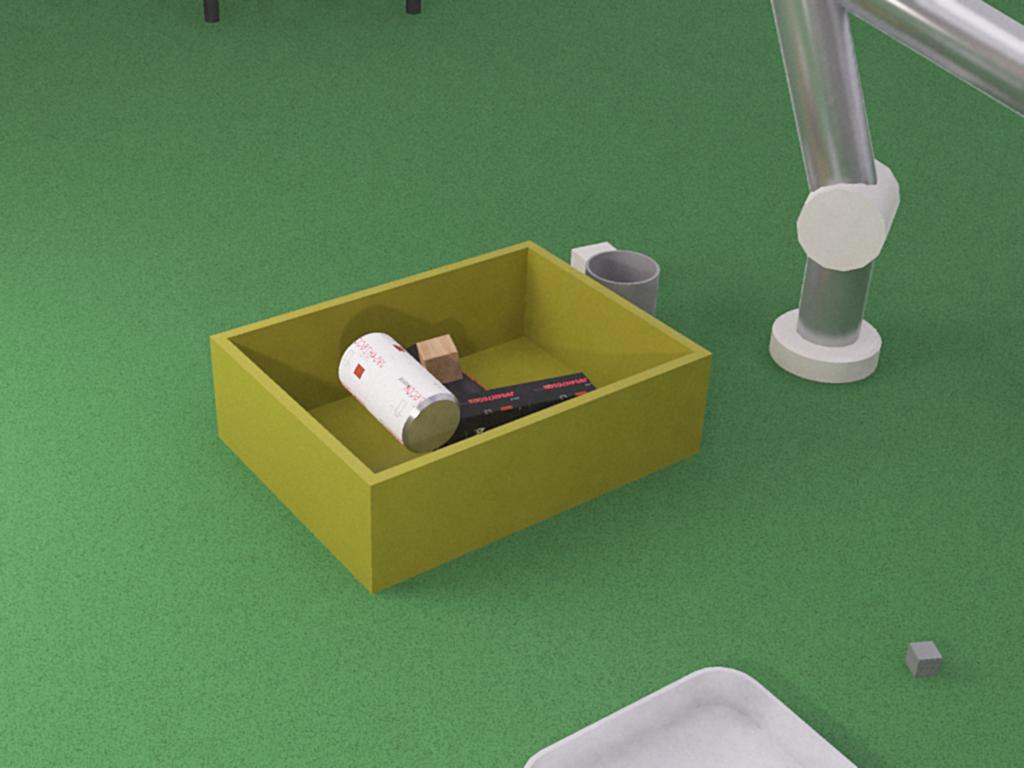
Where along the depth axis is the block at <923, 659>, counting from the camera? Estimated at 3.8 ft.
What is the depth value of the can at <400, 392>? 4.2 ft or so.
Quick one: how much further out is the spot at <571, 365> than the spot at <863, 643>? It's 1.2 ft farther away.
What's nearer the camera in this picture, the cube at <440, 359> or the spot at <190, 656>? That's the spot at <190, 656>.
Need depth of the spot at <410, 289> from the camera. 4.9 ft from the camera.
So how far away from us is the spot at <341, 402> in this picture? 4.9 ft, roughly.
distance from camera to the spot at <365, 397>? Roughly 4.3 ft from the viewpoint.
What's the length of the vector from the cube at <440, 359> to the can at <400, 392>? Approximately 0.5 ft.
